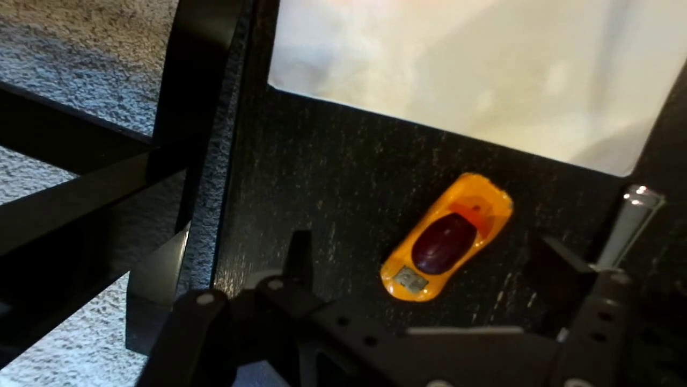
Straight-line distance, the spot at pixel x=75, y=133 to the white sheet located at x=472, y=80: 465 mm.
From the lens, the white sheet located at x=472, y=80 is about 169 mm away.
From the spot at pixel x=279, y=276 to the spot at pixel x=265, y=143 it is 90 mm.
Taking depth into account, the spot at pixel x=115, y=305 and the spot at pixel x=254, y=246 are 723 mm apart.
